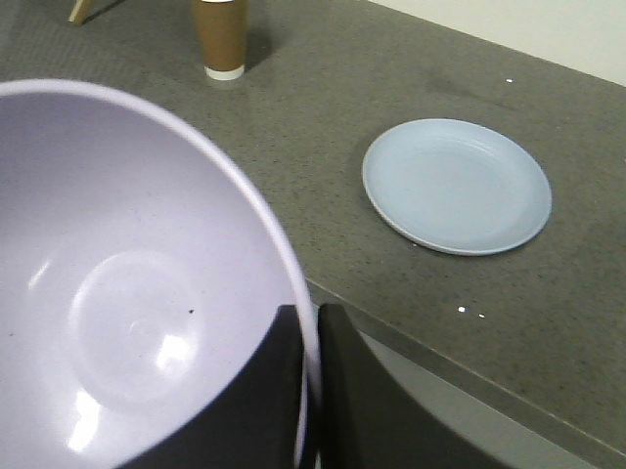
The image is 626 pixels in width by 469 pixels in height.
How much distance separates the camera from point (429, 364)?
49.5 centimetres

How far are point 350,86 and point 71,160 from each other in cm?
61.8

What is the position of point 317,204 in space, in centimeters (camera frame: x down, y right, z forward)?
(-1.7, 0.6, 57.5)

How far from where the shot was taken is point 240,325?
0.156 m

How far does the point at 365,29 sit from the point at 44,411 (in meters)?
0.795

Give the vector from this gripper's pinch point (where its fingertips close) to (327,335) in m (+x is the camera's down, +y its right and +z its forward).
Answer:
(-0.006, 0.003, -0.021)

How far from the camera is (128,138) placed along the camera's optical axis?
143 millimetres

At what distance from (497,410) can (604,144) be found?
402 mm

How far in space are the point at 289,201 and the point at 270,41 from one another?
0.347 m

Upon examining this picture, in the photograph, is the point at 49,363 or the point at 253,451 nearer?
the point at 253,451

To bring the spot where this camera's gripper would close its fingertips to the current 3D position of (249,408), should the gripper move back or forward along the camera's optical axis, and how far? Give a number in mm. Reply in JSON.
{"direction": "back", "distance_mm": 47}

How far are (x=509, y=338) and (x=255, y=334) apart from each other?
15.47 inches

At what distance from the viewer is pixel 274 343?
0.313 feet

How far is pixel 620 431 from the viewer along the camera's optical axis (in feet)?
1.387

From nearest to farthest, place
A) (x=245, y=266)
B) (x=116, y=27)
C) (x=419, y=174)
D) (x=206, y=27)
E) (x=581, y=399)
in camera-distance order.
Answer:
1. (x=245, y=266)
2. (x=581, y=399)
3. (x=419, y=174)
4. (x=206, y=27)
5. (x=116, y=27)

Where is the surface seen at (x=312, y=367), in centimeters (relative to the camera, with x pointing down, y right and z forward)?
(3.2, 0.0, 10.5)

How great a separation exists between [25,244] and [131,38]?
0.736 m

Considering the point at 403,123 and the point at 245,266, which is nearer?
the point at 245,266

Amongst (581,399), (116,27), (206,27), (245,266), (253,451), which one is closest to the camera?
(253,451)

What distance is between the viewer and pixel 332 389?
83 mm

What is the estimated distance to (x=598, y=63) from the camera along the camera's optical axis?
0.779m

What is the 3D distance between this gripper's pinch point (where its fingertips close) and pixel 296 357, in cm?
2.9

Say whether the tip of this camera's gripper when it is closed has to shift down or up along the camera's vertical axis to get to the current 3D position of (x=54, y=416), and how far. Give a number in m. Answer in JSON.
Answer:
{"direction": "down", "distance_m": 0.034}

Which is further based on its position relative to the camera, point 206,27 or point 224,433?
point 206,27

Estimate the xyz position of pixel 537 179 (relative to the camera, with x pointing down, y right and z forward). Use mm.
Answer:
(-48, 267, 579)

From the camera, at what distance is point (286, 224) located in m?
0.554

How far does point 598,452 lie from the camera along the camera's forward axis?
0.434m
